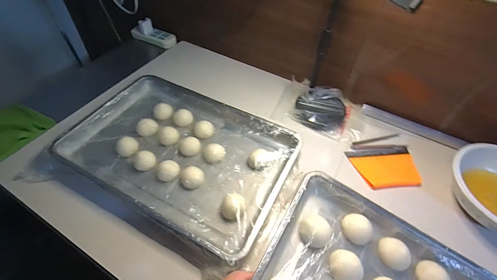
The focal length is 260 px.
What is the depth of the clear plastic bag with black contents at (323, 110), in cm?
84.8
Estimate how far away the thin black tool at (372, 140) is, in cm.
79.4
